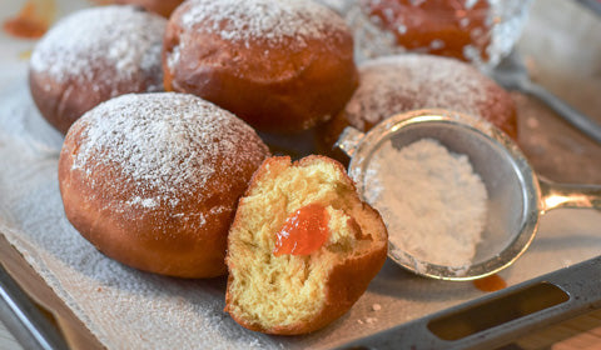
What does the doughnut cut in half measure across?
I'd put it at 60 mm.
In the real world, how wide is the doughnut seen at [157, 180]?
I'd estimate 76 mm.
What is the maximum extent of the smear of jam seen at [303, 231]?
Looks like 26 mm.
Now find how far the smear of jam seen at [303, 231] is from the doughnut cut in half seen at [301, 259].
I'd say 11 mm.
